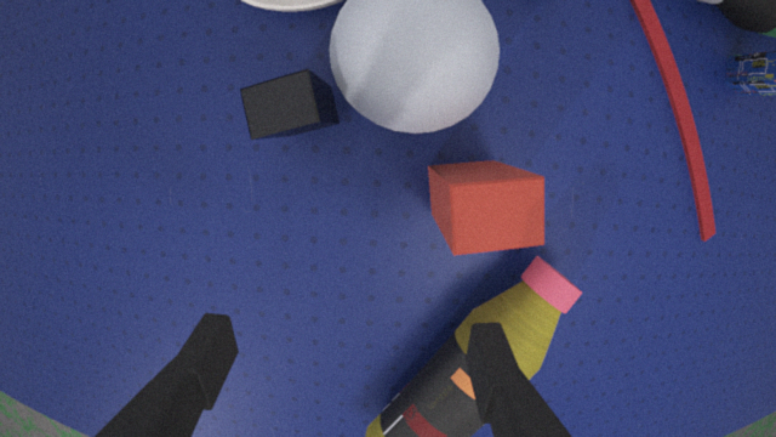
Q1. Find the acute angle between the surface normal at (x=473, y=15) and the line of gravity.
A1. 38 degrees

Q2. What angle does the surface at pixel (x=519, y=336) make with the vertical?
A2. 59 degrees

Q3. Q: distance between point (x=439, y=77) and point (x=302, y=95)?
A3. 5cm

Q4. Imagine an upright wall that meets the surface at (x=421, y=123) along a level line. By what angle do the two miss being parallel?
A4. 24 degrees

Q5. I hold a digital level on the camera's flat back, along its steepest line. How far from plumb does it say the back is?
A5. 76 degrees

